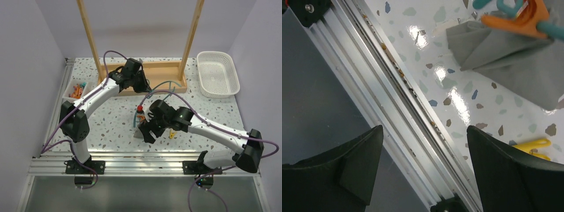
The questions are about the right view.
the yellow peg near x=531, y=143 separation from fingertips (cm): 20.1
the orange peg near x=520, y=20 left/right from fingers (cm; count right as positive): 6.9
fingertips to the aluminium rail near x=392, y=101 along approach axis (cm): 12.7
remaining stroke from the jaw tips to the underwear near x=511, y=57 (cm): 11.5
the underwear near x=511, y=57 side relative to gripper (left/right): right
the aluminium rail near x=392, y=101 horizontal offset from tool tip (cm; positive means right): -6.0
